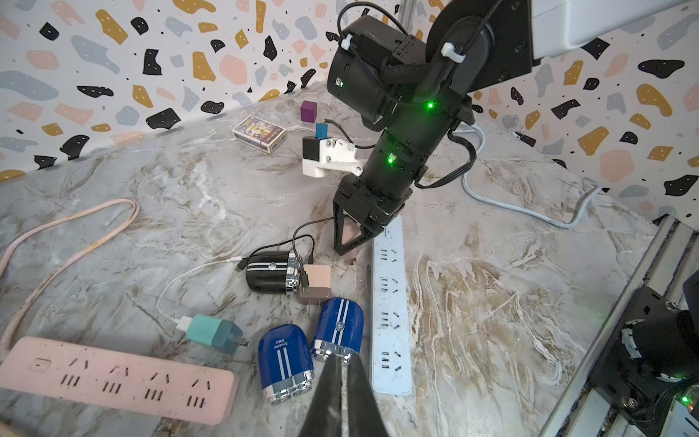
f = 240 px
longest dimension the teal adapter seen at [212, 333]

8cm

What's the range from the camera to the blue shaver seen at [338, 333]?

28cm

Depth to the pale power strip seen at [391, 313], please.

30cm

